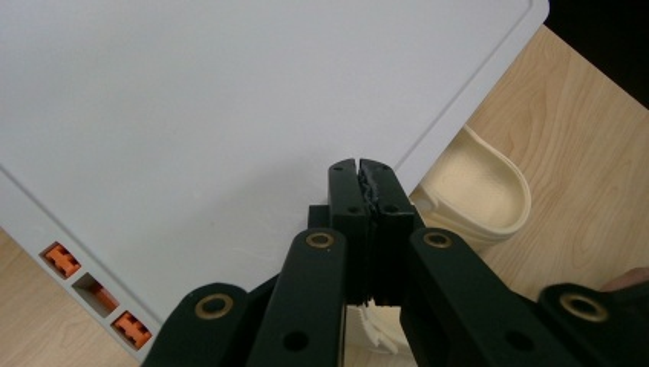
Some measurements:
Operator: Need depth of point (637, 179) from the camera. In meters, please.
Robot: 0.390
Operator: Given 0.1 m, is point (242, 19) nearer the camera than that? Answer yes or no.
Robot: no
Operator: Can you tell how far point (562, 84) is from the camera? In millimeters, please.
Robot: 418
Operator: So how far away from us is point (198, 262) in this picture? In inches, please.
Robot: 4.7
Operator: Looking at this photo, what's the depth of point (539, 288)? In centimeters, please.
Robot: 31.0
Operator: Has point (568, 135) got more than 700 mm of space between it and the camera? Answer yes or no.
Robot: no
